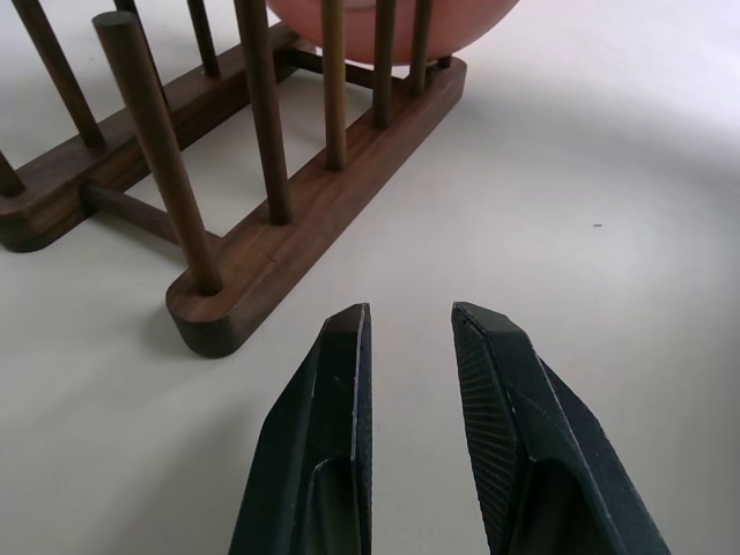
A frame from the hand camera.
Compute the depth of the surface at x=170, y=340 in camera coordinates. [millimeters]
About 154 mm.
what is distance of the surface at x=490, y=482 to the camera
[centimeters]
About 7 cm.
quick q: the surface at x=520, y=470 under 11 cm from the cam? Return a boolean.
True
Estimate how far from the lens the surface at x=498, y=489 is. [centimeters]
About 7 cm.
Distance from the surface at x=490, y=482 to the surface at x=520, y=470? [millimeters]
About 14 mm.
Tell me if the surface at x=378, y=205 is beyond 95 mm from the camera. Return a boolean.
True
